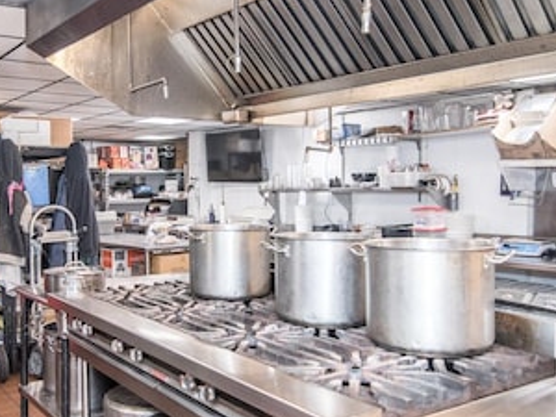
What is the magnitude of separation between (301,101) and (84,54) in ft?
3.92

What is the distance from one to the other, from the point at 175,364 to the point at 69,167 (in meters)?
3.15

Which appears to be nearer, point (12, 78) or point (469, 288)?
point (469, 288)

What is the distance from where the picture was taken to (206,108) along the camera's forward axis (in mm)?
3135

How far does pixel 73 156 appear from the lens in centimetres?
465

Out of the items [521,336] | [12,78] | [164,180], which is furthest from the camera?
[164,180]

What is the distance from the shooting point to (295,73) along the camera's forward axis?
108 inches

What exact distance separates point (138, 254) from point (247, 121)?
4155 millimetres

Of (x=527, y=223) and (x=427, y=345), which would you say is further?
(x=527, y=223)

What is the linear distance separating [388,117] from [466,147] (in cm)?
95

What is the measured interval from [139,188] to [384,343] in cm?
887

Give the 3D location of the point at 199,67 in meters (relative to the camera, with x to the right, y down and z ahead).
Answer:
(-0.40, -0.71, 3.10)

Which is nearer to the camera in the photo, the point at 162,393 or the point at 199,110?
the point at 162,393

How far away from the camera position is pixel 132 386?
7.28 feet

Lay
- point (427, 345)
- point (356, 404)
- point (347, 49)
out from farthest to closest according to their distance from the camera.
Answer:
point (347, 49) → point (427, 345) → point (356, 404)

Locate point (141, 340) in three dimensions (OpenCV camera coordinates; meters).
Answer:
(-0.47, 0.45, 2.07)

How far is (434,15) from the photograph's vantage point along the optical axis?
221 centimetres

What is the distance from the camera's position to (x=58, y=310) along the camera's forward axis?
2.79m

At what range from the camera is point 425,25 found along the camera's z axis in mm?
2244

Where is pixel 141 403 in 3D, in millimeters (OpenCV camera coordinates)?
(-564, 799, 2506)

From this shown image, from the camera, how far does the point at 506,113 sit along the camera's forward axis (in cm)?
385

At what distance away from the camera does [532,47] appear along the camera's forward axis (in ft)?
6.76

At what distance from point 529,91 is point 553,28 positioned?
3.09 metres
